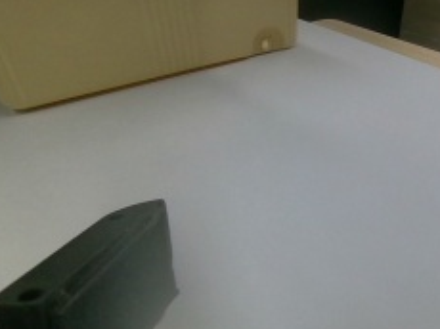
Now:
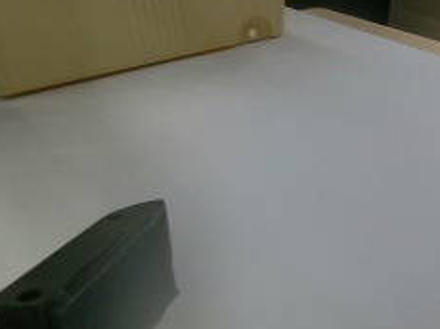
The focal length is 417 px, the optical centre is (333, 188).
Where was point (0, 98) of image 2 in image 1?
[17, 111]
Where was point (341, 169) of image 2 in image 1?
[350, 189]
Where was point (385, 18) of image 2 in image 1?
[397, 30]
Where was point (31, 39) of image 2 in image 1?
[47, 52]
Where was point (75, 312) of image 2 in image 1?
on the gripper
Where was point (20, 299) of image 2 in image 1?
on the gripper
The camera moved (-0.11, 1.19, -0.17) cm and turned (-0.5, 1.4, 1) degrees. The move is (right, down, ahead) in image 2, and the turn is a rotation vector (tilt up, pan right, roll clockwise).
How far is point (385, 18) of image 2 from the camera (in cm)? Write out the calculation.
Same point in image 1: (397, 30)
Lens distortion: small
Without the rotation = (397, 30) rotated by (0.5, -1.4, -1) degrees = (384, 25)
Disparity in y = 25 − 18 = 7 px, too small to triangulate
Depth ≈ 154.2 cm
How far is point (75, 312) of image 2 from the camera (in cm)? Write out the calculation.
Same point in image 1: it moves with the camera, so can't triangulate
Depth ≈ 5.9 cm
